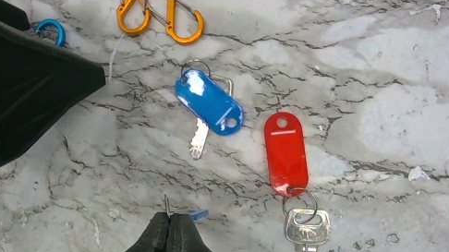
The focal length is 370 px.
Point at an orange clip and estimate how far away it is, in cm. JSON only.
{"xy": [166, 20], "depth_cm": 22.5}
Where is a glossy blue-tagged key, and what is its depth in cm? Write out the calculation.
Location: (200, 94)
Endpoints: (181, 76), (238, 129)
Size in the image = sqrt((238 - 181)^2 + (129 - 76)^2) = 78 px
Physical size: about 4.8 cm
Distance from the camera = focal length * physical size / size in the image = 370 * 4.8 / 78 = 22.8 cm
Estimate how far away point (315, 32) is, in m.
0.210
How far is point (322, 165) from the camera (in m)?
0.207
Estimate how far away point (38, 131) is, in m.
0.186
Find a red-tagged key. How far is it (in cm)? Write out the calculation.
Location: (284, 134)
Endpoints: (280, 112), (291, 196)
Size in the image = sqrt((291 - 280)^2 + (196 - 112)^2) = 85 px
Physical size: about 4.8 cm
Distance from the camera = focal length * physical size / size in the image = 370 * 4.8 / 85 = 20.9 cm
